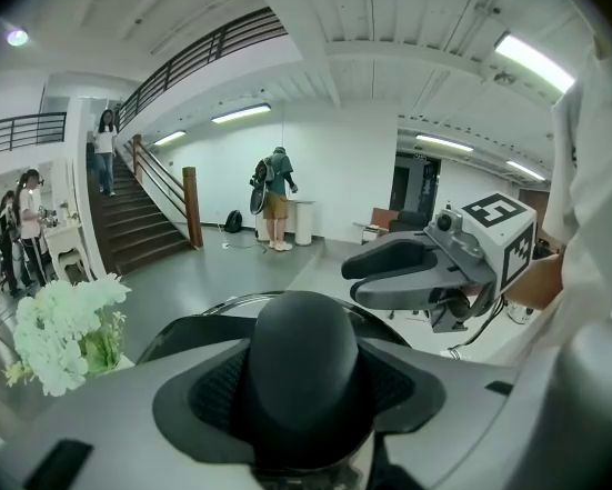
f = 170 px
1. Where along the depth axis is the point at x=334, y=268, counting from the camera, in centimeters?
267.2 centimeters
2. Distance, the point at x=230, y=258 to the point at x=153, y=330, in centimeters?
138.4 centimeters
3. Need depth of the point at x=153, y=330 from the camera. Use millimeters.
949 millimeters
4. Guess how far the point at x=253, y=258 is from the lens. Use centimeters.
228.2 centimeters
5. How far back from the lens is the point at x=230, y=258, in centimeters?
223.8 centimeters
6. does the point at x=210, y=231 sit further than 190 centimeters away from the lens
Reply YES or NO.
YES
